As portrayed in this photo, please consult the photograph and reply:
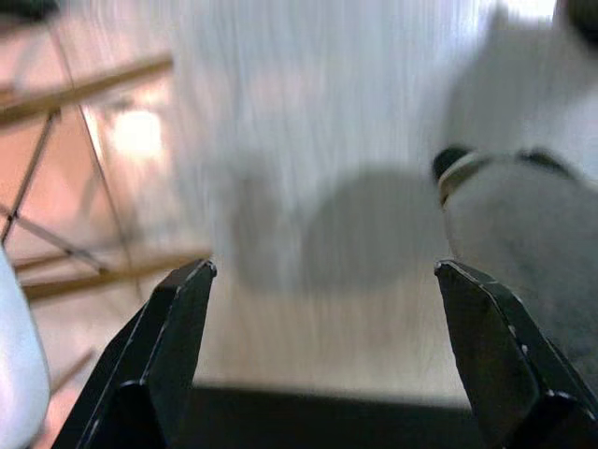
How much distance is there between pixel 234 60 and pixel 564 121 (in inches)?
20.47

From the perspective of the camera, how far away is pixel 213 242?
771mm

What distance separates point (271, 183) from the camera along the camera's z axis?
695 mm

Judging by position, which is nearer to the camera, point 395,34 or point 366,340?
point 395,34

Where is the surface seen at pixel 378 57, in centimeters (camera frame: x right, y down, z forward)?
(11.8, -25.2, 58.1)

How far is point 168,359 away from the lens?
0.242ft

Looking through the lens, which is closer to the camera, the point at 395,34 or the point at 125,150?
the point at 395,34

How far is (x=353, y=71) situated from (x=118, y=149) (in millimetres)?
485

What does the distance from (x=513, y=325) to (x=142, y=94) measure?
0.762 metres

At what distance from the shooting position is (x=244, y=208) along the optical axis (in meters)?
0.726

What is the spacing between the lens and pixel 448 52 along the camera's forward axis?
1.840 feet

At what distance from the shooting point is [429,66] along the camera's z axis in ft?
1.876

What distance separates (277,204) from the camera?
706 millimetres

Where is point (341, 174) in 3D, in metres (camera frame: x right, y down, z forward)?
(0.068, -0.083, 0.657)

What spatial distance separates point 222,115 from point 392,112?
294 mm

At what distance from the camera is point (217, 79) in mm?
654

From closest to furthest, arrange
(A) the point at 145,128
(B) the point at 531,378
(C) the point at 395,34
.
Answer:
1. (B) the point at 531,378
2. (C) the point at 395,34
3. (A) the point at 145,128

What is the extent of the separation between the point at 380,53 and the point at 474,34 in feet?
0.439

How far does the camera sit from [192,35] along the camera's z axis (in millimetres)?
640

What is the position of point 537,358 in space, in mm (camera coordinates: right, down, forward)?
(43, 25, 69)

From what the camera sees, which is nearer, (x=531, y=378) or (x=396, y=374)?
(x=531, y=378)

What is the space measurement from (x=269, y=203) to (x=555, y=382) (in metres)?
0.655

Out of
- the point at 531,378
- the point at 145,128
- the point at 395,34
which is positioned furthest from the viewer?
the point at 145,128
